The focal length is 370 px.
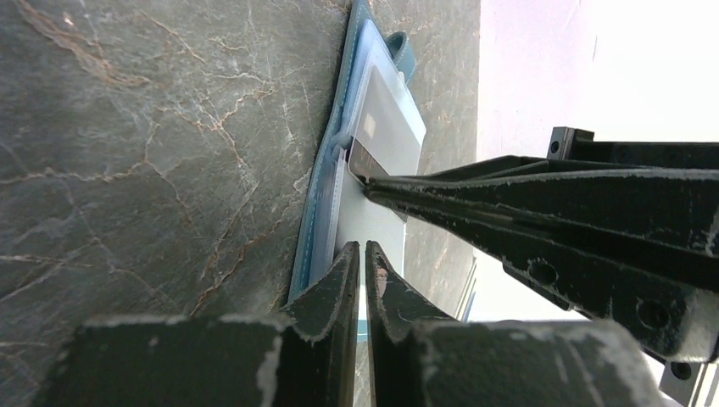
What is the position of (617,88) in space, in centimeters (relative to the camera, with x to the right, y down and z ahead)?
(37.7, -17.3, 54.3)

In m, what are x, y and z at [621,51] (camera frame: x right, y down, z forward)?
(0.374, -0.224, 0.530)

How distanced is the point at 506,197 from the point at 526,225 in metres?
0.012

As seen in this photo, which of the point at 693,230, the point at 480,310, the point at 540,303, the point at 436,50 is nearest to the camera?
the point at 693,230

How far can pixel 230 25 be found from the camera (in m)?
0.106

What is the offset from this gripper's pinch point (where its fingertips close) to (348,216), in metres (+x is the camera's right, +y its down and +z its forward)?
(-0.006, -0.013, 0.015)

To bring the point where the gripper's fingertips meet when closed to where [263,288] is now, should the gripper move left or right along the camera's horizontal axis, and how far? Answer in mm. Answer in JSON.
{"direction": "left", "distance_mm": 34}

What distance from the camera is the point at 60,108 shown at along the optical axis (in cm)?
6.9

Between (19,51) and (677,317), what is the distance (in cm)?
15.8

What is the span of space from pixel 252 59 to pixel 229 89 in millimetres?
15

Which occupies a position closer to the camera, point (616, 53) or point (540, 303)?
point (616, 53)

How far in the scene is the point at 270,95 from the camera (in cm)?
12.5

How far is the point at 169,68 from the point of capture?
0.293 ft

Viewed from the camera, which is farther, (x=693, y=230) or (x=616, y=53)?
(x=616, y=53)

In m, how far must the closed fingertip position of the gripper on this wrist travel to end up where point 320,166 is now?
0.039

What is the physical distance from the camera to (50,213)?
6.9cm

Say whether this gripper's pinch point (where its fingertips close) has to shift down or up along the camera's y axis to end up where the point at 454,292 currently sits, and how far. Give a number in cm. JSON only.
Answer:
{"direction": "down", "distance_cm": 9.9}

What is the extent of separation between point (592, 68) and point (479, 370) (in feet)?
2.144

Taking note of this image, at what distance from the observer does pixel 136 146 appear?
0.272 ft

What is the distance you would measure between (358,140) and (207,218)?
0.280 feet

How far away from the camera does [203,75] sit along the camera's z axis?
0.323ft

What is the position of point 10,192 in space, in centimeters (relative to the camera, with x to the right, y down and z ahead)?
(-6.2, -0.2, 6.3)

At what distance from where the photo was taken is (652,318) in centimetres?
10.3

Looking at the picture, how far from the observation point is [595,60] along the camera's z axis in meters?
0.545

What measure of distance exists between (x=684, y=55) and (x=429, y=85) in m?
0.446

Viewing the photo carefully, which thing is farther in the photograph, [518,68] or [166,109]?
[518,68]

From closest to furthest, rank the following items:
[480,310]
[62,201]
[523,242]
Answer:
1. [62,201]
2. [523,242]
3. [480,310]
